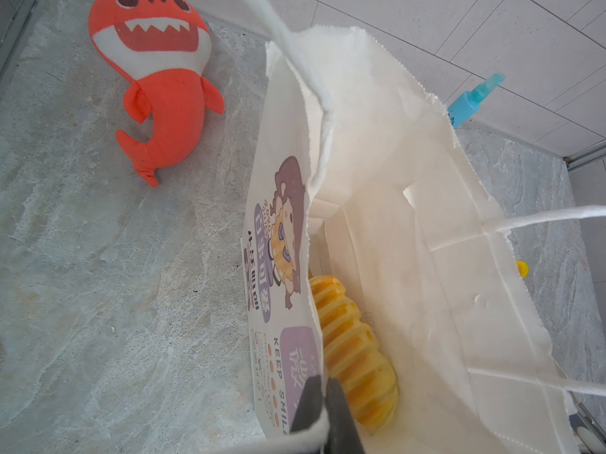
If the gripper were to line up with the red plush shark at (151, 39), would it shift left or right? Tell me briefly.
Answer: That's left.
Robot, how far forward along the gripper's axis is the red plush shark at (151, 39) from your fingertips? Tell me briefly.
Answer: Roughly 290 mm ahead of the tips.
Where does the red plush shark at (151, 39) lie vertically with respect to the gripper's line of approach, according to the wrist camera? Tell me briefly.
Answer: The red plush shark at (151, 39) is 149 mm up.
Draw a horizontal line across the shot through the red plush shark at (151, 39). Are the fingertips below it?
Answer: Yes.
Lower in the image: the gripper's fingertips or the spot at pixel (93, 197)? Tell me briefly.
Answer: The gripper's fingertips are lower in the image.
